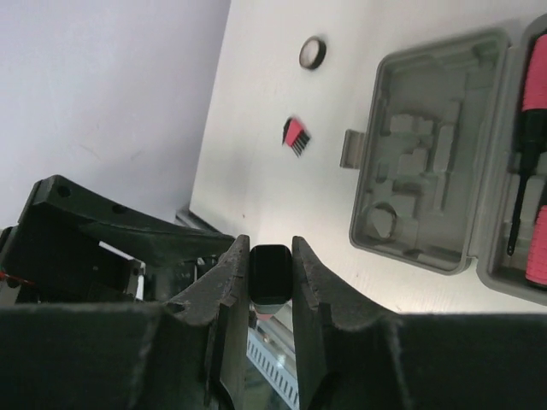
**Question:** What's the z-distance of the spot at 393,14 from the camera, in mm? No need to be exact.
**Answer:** 367

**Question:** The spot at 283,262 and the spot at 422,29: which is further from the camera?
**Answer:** spot at 422,29

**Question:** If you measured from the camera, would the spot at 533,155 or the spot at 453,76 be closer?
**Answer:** spot at 533,155

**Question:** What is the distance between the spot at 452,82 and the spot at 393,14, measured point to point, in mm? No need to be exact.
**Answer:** 124

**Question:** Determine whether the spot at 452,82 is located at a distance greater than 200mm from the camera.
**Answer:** yes

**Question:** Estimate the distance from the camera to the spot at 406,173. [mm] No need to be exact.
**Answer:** 317

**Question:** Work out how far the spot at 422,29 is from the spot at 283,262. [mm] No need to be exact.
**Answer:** 330

